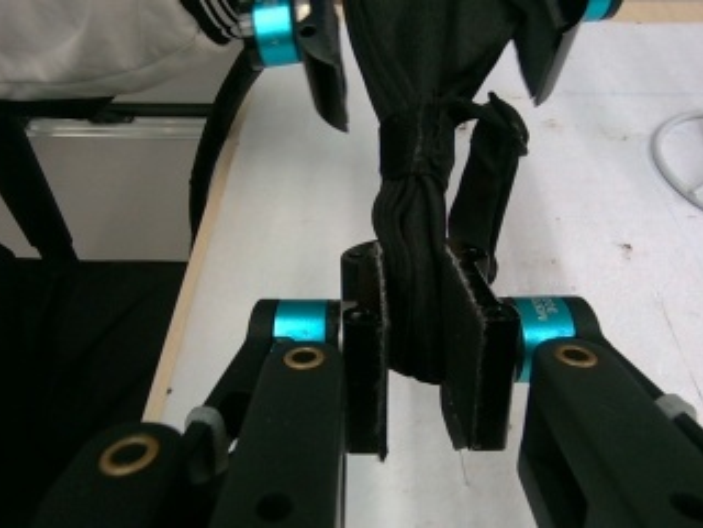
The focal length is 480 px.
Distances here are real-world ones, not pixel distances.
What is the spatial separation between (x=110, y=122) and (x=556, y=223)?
1.543 metres

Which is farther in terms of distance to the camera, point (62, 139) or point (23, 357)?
point (62, 139)

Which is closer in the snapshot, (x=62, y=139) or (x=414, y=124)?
(x=414, y=124)

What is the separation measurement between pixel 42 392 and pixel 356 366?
0.393 metres

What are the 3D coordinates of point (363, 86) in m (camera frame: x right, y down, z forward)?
(0.010, -0.153, 0.413)

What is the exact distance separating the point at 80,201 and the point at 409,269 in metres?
1.410

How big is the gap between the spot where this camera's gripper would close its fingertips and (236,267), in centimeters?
19.3

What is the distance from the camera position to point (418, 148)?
0.288ft

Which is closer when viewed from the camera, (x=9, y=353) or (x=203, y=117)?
(x=9, y=353)

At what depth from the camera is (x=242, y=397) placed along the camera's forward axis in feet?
0.215

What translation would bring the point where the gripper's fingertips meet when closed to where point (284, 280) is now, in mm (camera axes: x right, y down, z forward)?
(-50, 3, 168)

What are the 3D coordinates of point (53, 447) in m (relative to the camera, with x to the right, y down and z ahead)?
(-0.224, 0.138, 0.361)

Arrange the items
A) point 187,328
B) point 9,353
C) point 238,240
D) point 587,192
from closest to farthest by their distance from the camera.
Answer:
point 187,328 < point 238,240 < point 587,192 < point 9,353

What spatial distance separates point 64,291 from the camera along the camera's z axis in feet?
1.387

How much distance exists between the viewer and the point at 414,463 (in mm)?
213

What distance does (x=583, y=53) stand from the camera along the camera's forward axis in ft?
1.452

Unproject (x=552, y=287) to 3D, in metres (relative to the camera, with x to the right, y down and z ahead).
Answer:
(0.116, 0.013, 0.272)

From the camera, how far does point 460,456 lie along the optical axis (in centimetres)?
21.4

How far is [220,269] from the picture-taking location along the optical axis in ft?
0.943

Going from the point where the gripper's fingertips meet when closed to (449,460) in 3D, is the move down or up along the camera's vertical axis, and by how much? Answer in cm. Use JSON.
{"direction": "down", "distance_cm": 8.2}

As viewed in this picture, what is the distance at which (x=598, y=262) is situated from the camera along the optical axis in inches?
11.15

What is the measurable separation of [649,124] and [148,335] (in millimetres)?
443

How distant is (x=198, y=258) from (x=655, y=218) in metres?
0.292

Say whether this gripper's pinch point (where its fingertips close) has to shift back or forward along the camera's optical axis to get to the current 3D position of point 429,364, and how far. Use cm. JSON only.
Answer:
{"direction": "back", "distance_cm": 2.4}

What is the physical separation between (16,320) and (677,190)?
0.506 meters

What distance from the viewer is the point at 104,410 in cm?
37.7

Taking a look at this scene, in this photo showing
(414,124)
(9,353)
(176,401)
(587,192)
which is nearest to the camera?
(414,124)
